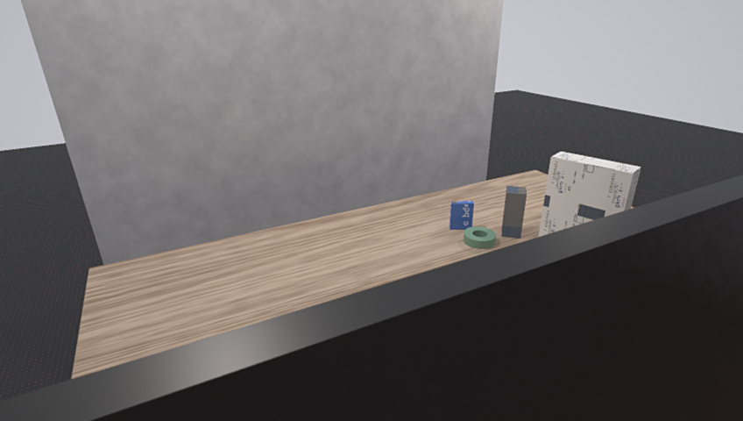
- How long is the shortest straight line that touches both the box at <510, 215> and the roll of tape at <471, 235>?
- 2 centimetres.
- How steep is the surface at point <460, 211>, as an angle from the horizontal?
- 90 degrees.
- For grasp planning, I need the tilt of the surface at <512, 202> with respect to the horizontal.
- 90 degrees.
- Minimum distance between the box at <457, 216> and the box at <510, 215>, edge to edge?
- 6 centimetres.
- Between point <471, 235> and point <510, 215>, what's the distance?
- 9 centimetres.
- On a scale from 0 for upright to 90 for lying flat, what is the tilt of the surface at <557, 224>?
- 0 degrees.
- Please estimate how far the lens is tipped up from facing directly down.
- 66 degrees.
